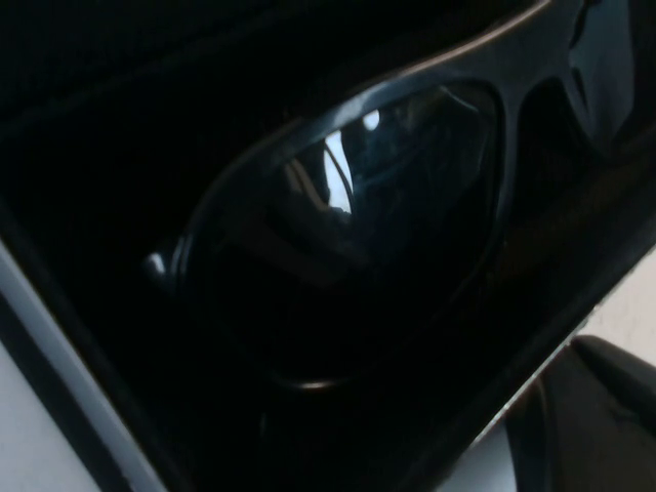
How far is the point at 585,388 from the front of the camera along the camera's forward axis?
0.089m

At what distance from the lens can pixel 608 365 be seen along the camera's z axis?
0.098 metres

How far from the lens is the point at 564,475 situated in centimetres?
6.6

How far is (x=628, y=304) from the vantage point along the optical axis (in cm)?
15.8

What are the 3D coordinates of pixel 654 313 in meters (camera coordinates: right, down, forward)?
(0.084, 0.015, 0.158)

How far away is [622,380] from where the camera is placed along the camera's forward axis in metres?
0.092

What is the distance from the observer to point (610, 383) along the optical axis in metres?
0.092

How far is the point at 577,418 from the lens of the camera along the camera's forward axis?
8.1cm

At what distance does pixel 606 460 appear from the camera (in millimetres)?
70

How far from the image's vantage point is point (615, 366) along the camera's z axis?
98mm

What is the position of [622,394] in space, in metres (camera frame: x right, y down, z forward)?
(0.042, 0.020, 0.088)
